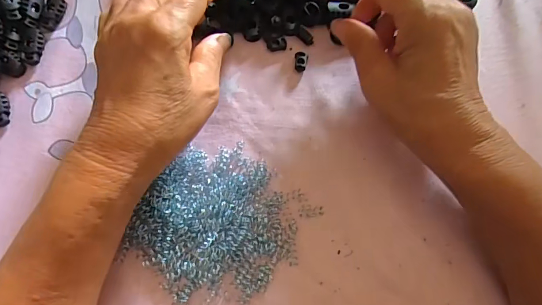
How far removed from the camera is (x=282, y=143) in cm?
28.8

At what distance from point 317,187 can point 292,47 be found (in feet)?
0.378

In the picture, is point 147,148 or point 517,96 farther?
point 517,96

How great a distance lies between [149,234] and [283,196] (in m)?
0.097

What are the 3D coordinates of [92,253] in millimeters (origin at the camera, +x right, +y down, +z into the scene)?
(-102, 58, 217)

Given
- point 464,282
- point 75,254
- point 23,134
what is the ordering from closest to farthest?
1. point 75,254
2. point 464,282
3. point 23,134

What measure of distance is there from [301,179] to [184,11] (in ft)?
0.453

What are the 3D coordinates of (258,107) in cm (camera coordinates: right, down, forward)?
(-1.0, -3.5, 29.5)

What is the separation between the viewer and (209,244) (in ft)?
0.860

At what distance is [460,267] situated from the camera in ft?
0.861

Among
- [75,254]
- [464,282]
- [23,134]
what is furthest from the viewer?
[23,134]

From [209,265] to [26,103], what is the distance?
0.627ft

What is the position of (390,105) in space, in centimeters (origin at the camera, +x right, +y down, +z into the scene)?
(7.5, -2.9, 23.8)

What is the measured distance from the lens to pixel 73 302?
0.217 metres

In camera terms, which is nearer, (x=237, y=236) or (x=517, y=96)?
(x=237, y=236)

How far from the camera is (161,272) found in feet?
0.858

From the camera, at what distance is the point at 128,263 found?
268 millimetres

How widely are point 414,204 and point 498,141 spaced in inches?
2.94

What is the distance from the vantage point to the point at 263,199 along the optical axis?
10.80 inches

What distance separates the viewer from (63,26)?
0.310m

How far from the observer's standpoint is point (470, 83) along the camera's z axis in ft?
0.747

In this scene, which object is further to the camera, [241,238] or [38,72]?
[38,72]

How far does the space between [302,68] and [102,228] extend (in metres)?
0.183
